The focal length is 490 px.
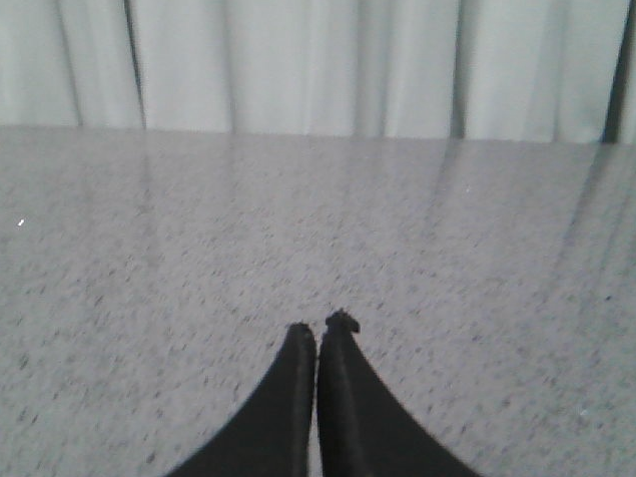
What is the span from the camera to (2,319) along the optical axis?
0.256m

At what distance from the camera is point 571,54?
2.236 ft

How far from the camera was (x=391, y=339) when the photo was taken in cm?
26.4

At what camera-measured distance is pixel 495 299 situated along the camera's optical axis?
0.308m

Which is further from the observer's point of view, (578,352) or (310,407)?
(578,352)

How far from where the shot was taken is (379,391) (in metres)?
0.085

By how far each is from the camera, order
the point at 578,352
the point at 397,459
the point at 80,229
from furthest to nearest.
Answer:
1. the point at 80,229
2. the point at 578,352
3. the point at 397,459

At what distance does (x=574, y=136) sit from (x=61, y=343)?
73.7cm

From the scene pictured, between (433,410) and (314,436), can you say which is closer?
(314,436)

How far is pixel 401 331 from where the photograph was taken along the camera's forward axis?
0.271 metres

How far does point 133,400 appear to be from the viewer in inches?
8.45

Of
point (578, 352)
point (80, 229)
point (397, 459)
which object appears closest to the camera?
point (397, 459)

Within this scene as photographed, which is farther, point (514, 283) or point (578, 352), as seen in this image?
point (514, 283)

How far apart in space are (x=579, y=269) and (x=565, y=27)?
0.418 m

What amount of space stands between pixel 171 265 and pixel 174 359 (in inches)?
3.54

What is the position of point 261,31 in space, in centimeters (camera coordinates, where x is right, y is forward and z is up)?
(-6.6, 57.6, 24.4)

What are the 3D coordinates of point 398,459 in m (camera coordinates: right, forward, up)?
(0.010, 0.066, -0.029)

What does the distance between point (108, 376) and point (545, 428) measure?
0.633ft

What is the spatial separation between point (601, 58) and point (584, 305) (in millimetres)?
526

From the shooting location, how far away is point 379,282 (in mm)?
314

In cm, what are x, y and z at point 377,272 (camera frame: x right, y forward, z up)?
(3.9, 32.5, -2.2)

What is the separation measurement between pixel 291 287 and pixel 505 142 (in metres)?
0.469

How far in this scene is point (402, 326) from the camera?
276 mm
